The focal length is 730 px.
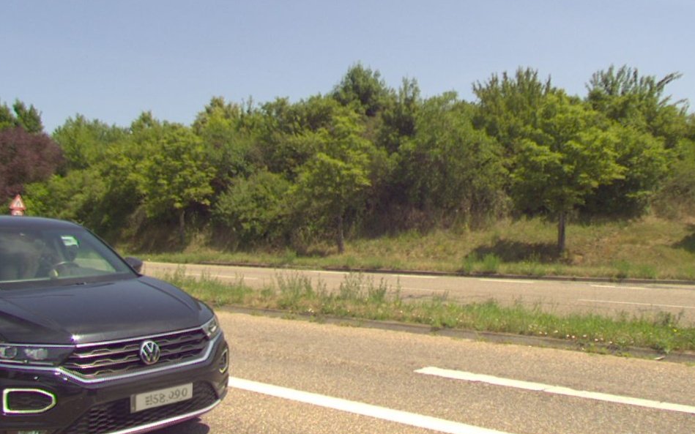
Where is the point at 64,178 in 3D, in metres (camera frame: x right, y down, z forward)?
(-20.35, -2.69, 52.37)

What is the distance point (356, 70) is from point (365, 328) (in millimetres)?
35374

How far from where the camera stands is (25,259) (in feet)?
19.8

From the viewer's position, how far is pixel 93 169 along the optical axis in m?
50.7

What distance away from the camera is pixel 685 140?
38547mm

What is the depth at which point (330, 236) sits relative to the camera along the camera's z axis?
33633mm

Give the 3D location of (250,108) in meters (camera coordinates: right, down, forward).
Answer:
(-5.97, -6.48, 44.93)

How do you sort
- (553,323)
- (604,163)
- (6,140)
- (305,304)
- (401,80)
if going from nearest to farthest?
(553,323) → (305,304) → (604,163) → (401,80) → (6,140)

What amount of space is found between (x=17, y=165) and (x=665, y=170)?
1598 inches

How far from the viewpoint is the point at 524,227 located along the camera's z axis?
31740mm

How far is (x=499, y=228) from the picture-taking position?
104 ft

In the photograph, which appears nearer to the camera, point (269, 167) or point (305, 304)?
point (305, 304)

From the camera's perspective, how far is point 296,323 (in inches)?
419

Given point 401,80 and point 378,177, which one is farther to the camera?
point 401,80

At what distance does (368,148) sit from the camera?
109 ft

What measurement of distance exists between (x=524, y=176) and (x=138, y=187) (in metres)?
22.8

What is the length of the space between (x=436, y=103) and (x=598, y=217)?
8660 mm

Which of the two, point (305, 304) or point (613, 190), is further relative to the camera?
point (613, 190)

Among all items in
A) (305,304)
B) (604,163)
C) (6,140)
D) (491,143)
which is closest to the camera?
(305,304)

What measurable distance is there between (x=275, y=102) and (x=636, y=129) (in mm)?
18255

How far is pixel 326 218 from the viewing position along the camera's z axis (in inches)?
1355

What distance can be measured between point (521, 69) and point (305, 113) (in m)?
11.5

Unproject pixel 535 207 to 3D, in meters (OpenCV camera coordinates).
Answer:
(7.13, -0.36, 27.72)
